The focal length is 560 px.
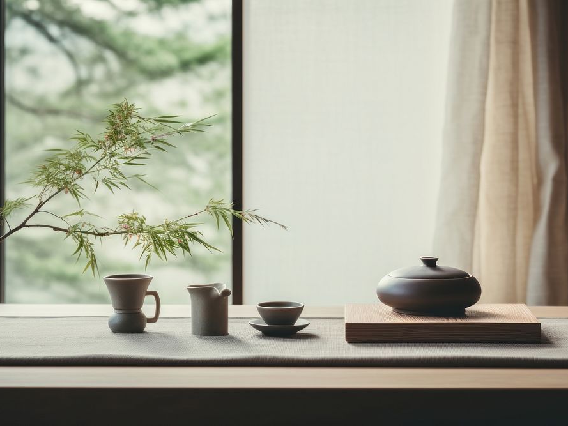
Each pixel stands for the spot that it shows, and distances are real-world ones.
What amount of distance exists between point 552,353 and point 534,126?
1.42 meters

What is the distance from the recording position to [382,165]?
95.0 inches

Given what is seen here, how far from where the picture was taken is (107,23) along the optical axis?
4.31 meters

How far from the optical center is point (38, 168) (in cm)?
138

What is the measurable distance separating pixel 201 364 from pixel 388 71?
1757mm

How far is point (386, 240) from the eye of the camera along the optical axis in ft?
7.97

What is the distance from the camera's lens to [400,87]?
7.90 feet

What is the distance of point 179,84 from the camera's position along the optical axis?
4413 millimetres

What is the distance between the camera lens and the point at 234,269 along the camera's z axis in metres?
2.45

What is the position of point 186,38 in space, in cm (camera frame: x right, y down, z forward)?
(-76, -136, 435)

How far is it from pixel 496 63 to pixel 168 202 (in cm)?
294

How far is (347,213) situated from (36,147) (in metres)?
2.99

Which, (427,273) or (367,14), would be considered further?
(367,14)

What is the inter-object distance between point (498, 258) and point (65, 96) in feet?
11.5

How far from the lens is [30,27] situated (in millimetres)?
4239

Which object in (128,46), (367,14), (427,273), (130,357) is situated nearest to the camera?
(130,357)

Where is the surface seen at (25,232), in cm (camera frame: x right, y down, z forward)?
(-209, 16, 455)

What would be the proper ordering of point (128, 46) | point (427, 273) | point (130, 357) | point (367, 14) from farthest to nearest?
point (128, 46), point (367, 14), point (427, 273), point (130, 357)

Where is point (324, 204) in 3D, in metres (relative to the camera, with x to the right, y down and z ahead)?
(0.18, -0.04, 2.42)

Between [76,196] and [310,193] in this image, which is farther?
[310,193]

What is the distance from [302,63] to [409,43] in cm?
47

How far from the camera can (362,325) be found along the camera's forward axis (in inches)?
44.9
